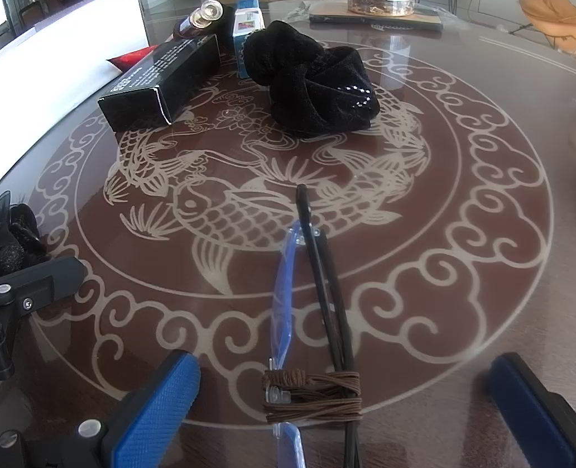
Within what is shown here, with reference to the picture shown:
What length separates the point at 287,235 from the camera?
5.90 inches

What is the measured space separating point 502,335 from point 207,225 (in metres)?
0.136

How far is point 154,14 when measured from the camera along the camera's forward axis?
58.1cm

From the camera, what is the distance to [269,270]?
0.460 ft

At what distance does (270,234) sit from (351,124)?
76 millimetres

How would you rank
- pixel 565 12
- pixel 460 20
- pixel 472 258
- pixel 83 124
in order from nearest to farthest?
pixel 472 258, pixel 83 124, pixel 460 20, pixel 565 12

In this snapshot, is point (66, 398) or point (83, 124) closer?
point (66, 398)

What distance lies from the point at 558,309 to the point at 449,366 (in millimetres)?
58

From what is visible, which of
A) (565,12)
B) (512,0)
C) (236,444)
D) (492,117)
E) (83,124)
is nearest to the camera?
(236,444)

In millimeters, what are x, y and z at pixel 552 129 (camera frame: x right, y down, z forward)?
(188, -82, 188)

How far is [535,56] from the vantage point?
11.18 inches

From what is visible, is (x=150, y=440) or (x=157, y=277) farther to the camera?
(x=157, y=277)

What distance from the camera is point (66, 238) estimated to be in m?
0.172

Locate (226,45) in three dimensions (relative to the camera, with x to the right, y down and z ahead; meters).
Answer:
(-0.061, -0.169, 0.275)

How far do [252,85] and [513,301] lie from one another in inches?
9.11

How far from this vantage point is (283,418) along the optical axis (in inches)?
3.86

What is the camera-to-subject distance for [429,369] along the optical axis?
105mm

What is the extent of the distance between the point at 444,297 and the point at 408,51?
0.852 ft

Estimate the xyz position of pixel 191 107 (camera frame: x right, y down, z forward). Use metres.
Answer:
(-0.075, -0.095, 0.241)

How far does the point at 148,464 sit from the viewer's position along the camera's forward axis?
6.8 centimetres

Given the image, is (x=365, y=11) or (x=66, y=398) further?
(x=365, y=11)

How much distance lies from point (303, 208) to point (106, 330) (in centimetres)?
10.5

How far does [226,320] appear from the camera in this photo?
0.420ft
